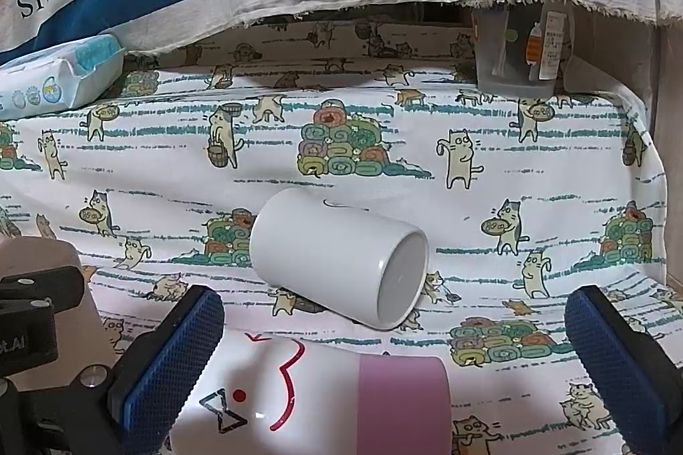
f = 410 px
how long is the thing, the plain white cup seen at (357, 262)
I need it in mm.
It's 132 millimeters long.

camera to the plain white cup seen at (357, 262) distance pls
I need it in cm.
Maybe 25.8 centimeters.

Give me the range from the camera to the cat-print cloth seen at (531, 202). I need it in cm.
Around 36.7 centimeters.

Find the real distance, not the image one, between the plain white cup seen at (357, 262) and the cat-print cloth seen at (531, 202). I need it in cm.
Somewhere around 18.9 centimeters.

